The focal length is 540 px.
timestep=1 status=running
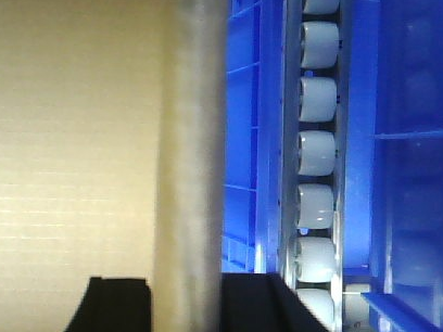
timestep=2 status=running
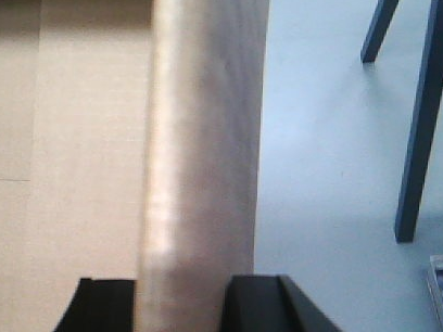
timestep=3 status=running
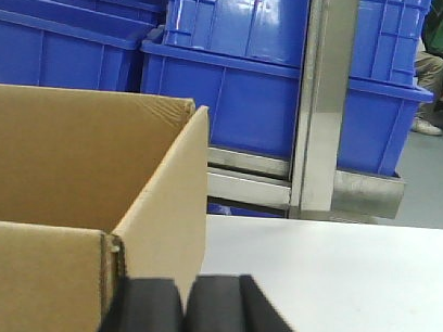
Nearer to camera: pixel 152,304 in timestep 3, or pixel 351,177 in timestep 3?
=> pixel 152,304 in timestep 3
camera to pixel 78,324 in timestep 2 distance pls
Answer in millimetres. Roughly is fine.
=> 91
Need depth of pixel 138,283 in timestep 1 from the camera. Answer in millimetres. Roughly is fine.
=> 110
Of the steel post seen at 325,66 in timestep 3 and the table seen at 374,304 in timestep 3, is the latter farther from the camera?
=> no
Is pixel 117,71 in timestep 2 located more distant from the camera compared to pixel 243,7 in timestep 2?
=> yes
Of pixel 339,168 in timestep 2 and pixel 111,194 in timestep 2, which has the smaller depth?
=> pixel 111,194 in timestep 2
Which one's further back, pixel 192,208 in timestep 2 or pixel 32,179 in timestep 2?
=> pixel 32,179 in timestep 2
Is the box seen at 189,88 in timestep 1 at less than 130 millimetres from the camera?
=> yes
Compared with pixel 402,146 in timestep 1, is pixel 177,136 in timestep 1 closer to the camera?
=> yes
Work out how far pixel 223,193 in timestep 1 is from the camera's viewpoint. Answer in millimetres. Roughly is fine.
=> 84
